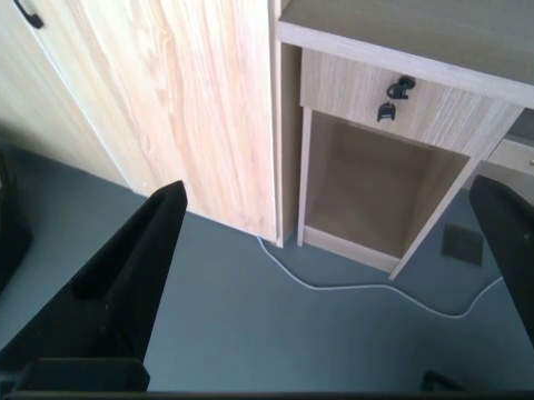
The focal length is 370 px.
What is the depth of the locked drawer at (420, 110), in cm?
49.7
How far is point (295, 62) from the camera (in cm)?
53.1
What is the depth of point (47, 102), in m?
0.776
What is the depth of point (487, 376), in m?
0.901
